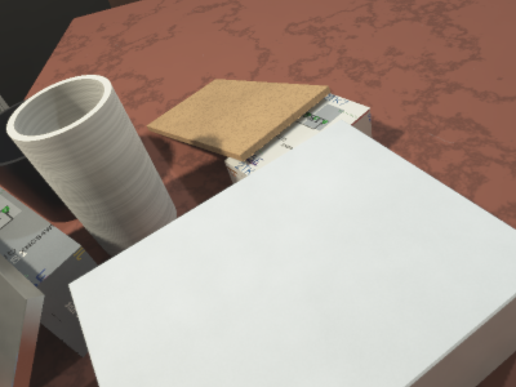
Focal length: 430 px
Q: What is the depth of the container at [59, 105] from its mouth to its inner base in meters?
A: About 0.11 metres
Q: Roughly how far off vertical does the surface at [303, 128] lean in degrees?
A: About 90 degrees
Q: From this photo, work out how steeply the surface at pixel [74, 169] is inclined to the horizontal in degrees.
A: About 90 degrees
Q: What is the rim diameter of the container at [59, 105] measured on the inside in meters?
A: About 0.06 metres
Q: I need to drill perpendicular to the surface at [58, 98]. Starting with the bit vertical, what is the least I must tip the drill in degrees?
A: About 90 degrees
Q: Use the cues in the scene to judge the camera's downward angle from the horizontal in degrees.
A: About 45 degrees
